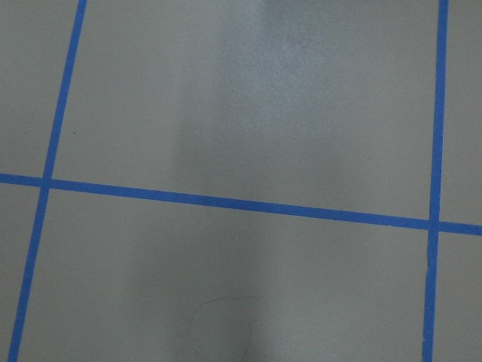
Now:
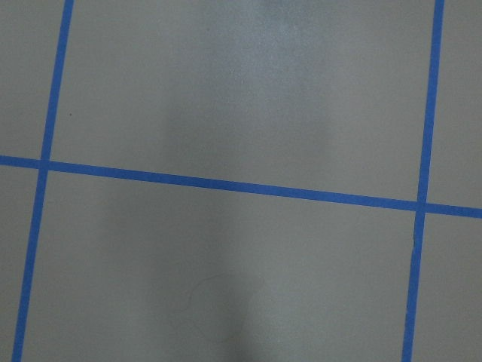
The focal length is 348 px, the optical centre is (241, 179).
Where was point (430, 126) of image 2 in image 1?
[439, 141]
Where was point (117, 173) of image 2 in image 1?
[119, 191]
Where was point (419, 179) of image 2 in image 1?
[430, 197]
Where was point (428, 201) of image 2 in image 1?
[440, 219]
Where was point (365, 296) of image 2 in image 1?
[377, 322]
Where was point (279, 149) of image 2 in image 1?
[283, 166]
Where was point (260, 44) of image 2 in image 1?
[263, 62]
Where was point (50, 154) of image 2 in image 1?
[52, 172]
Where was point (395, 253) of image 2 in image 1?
[408, 275]
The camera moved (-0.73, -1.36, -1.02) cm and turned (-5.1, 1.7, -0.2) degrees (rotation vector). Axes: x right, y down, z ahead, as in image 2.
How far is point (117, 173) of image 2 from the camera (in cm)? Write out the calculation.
Same point in image 1: (119, 191)
Lens distortion: small
Corrected for the turn = (119, 191) rotated by (5.1, -1.7, 0.2) degrees = (107, 160)
Parallax in y = 160 - 173 = -13 px
Pixels from centre = 160 - 179 = -19 px
Depth = (focal length × move down - pixels from centre × move ahead) / parallax = (348 × (-1.36) - (-19) × (-1.02)) / (-13) = (-473.28 - 19.38) / (-13) = -492.66 / (-13) = 37.9 cm
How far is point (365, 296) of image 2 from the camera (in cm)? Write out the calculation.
Same point in image 1: (377, 322)
Lens distortion: small
Corrected for the turn = (377, 322) rotated by (5.1, -1.7, 0.2) degrees = (361, 286)
Parallax in y = 286 - 296 = -10 px
Pixels from centre = 286 - 179 = 107 px
Depth = (focal length × move down - pixels from centre × move ahead) / parallax = (348 × (-1.36) - 107 × (-1.02)) / (-10) = (-473.28 - (-109.14)) / (-10) = -364.14 / (-10) = 36.4 cm
